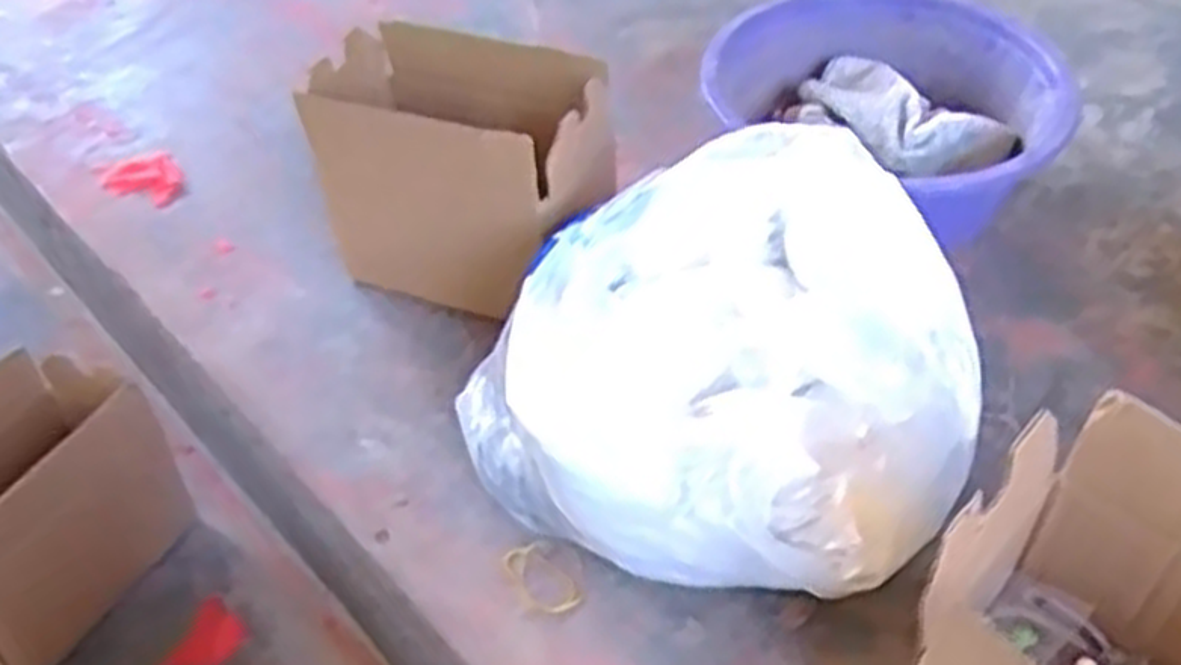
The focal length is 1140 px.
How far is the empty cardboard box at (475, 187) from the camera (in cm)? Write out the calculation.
Opposite edges: (316, 169), (616, 169)
True size ≈ 22.3 cm
Size in the image = 616 - 316 = 300 px
Depth = focal length * true size / size in the image = 1140 * 22.3 / 300 = 84.7 cm
